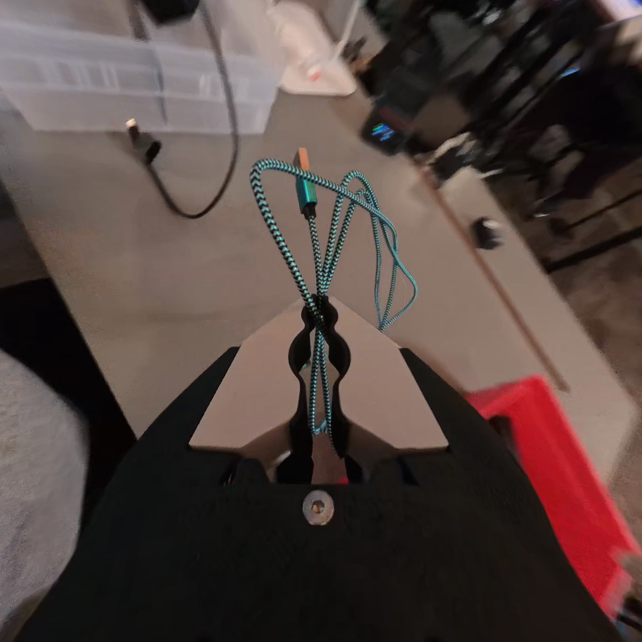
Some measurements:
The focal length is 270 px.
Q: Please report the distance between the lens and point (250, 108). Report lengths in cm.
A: approx. 36.3 cm
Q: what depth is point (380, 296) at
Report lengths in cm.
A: approx. 40.5 cm
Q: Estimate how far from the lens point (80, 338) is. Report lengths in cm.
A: approx. 37.3 cm
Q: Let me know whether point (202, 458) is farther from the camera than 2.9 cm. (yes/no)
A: yes
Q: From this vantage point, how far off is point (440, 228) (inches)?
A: approx. 19.8 in
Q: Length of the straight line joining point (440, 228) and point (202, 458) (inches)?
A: approx. 21.6 in
